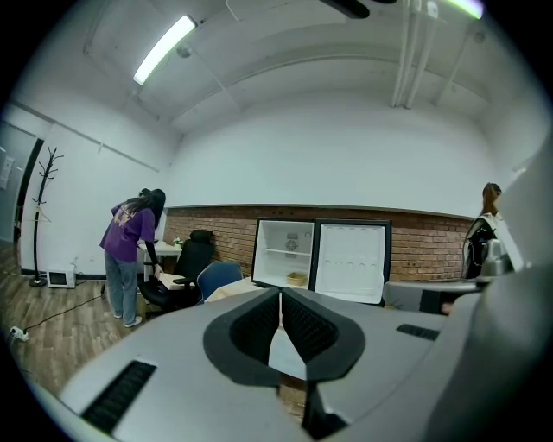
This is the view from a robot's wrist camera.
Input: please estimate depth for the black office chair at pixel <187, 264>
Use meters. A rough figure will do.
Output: 1.40 m
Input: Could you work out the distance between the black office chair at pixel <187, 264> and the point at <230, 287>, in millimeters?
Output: 995 mm
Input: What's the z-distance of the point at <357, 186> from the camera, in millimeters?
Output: 1016 mm
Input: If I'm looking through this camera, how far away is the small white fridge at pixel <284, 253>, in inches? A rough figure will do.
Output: 42 in
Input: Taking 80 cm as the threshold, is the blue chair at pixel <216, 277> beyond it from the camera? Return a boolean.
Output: true
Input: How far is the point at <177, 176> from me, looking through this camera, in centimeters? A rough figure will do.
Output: 212 cm
